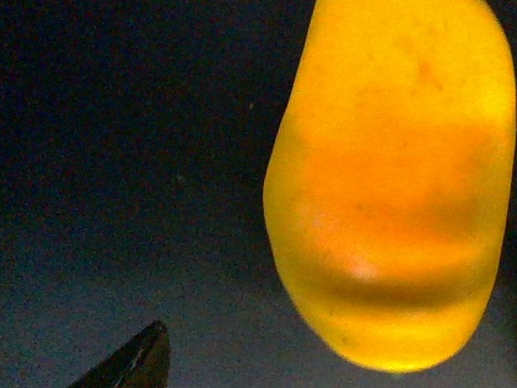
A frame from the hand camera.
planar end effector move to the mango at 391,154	0.01m to the right, then 0.03m up
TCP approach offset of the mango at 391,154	0.03m
